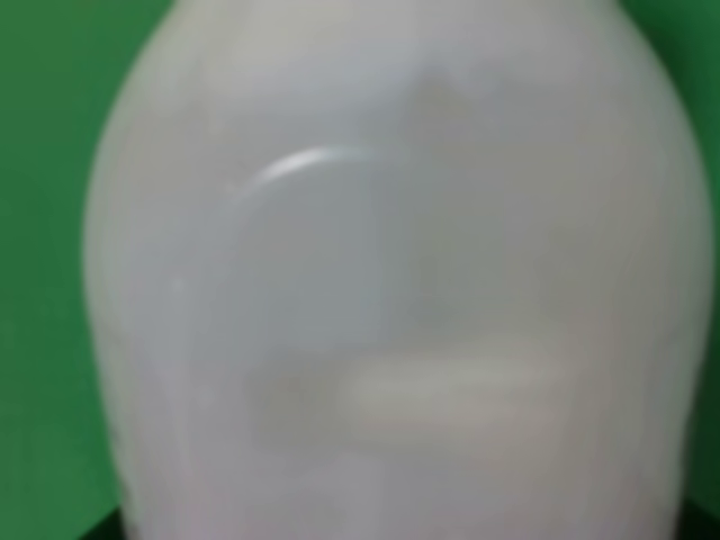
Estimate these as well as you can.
- How far back from the lens is the surface at 684,515?
- 10.4 cm
- How far back from the lens is the surface at 642,439?
- 11.4 cm
- How far back from the lens is the surface at 703,357?
- 11.7 cm
- How far back from the lens is the surface at 671,425?
- 11.1 cm
- How far back from the lens is the surface at 25,494?
- 12.5 cm
- How far back from the lens is the surface at 684,98?
- 10.9 cm
